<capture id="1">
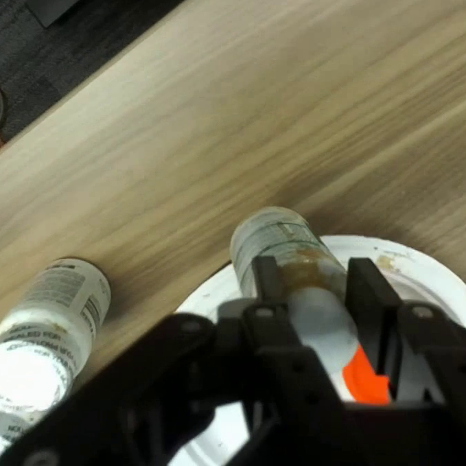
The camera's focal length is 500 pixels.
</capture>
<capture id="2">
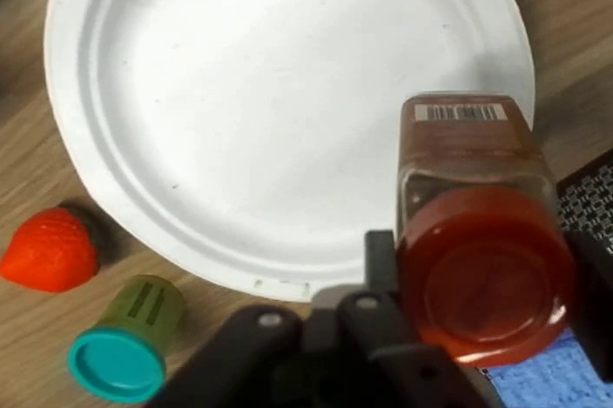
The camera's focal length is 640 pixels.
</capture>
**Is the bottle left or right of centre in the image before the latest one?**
Left.

